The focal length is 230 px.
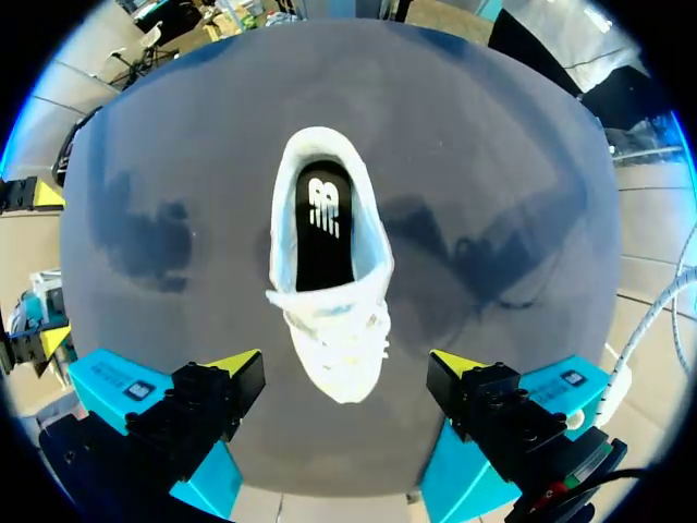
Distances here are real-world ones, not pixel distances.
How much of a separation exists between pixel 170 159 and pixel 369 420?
513 mm

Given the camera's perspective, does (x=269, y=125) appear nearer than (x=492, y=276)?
Yes

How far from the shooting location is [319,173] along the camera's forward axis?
0.214 metres

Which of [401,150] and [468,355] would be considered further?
[468,355]

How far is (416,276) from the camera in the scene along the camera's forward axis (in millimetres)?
275

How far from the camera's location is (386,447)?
1.000 feet

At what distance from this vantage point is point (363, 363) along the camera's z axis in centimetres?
20.7

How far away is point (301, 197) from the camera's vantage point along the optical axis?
220mm

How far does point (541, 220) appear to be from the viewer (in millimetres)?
267

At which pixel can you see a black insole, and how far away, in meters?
(317, 233), 0.229 meters

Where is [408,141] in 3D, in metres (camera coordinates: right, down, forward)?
(0.080, -0.162, 0.257)

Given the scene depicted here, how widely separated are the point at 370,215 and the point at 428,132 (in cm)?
17.8

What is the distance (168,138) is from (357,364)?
43.3 cm

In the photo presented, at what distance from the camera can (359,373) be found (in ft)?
0.698

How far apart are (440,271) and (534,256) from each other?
177 millimetres

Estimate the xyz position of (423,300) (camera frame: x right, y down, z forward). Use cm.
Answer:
(9.6, 4.2, 27.8)

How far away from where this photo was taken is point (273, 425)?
298mm
